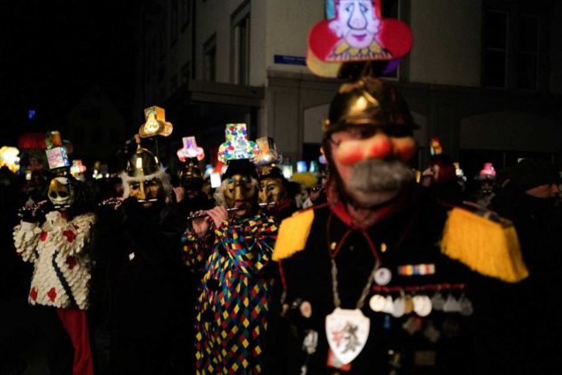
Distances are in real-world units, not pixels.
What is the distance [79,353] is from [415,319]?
369 cm

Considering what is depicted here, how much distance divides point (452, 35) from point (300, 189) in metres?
9.70

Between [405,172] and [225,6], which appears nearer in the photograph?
[405,172]

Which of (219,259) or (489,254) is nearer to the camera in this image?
(489,254)

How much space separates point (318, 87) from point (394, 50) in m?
12.2

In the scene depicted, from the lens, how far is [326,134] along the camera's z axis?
6.70 ft

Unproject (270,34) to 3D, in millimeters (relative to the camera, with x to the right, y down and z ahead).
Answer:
(-275, -3961, 13358)

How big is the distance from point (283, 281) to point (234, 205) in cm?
166

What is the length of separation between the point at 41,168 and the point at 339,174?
34.3 feet

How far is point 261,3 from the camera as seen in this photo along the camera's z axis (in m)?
13.7

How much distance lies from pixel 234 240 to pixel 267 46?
10.7 metres

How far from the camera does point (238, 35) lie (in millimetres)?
16163

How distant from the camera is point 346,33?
2.02 meters

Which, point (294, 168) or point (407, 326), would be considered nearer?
point (407, 326)

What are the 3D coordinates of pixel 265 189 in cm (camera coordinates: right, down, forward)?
(-17, 2, 549)

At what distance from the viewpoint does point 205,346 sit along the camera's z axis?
140 inches

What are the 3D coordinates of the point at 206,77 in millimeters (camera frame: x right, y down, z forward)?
(-2896, -4257, 19864)

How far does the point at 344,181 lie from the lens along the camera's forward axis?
1.96 m

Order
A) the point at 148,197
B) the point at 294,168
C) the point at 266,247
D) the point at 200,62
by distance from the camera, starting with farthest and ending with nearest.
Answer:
the point at 200,62
the point at 294,168
the point at 148,197
the point at 266,247

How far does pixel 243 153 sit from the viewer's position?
4367 mm

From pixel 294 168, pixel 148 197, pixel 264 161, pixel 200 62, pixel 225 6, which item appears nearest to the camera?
pixel 148 197

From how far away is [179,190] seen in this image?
24.8 ft

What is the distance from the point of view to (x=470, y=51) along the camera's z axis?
15.4 meters
